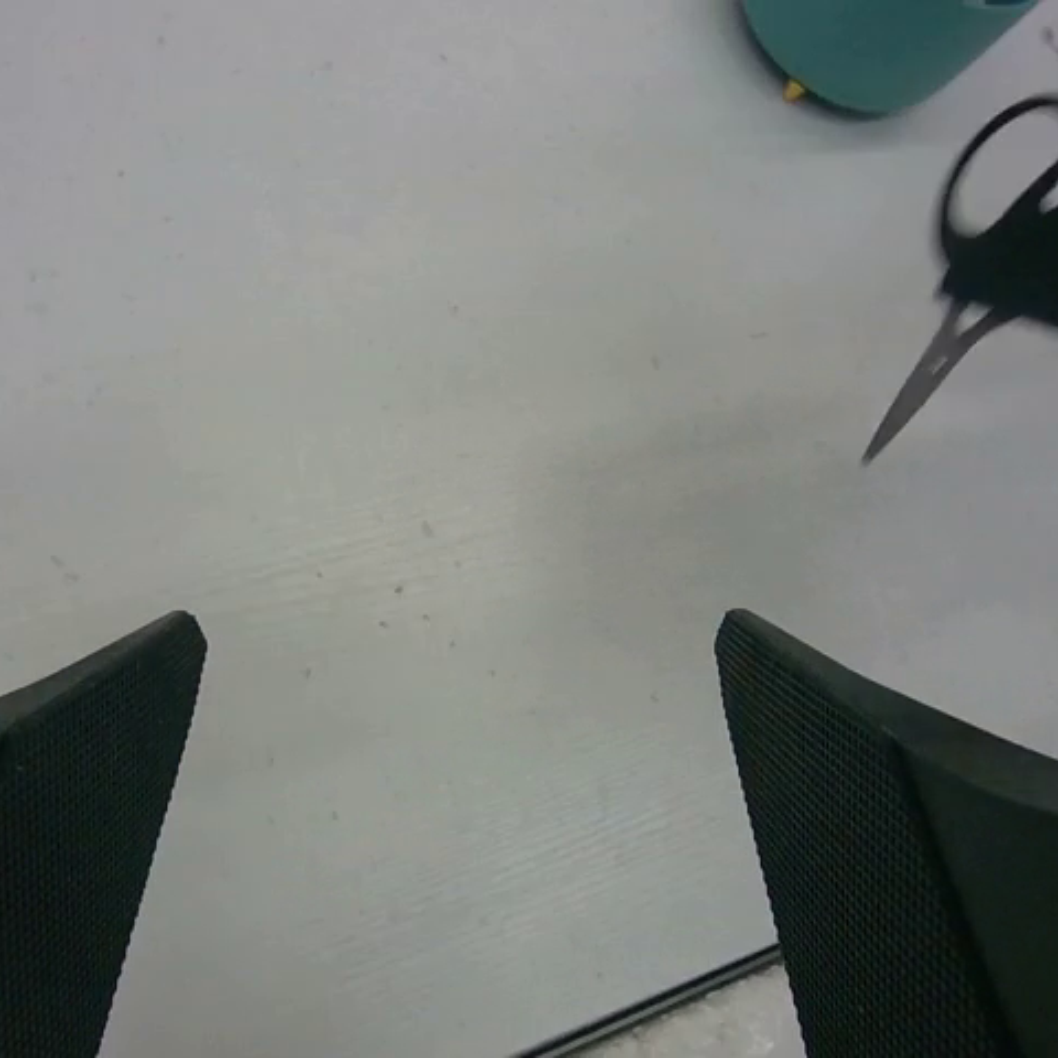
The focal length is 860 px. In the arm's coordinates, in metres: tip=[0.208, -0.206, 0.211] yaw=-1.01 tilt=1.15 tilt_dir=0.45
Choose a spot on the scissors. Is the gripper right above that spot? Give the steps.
Scissors: pixel (1019, 225)
Spot straight below the gripper: (337, 743)
Gap right in the image ~ 0.164 m
Gap up in the image ~ 0.134 m
Image right, in the arm's axes = (cos(yaw), sin(yaw)) = (cos(-1.01), sin(-1.01)) = (0.532, -0.847)
Image up, in the arm's axes = (-sin(yaw), cos(yaw)) = (0.847, 0.532)
Move = gap right * image right + gap up * image up = 0.164 * (0.532, -0.847) + 0.134 * (0.847, 0.532) = (0.201, -0.068) m
New position = tip + move = (0.208, -0.206) + (0.201, -0.068) = (0.409, -0.274) m
Length of the move = sqrt(0.201**2 + (-0.068)**2) = 0.212 m
Lined up (within 0.02 m)? 0.212 >= 0.02, so no
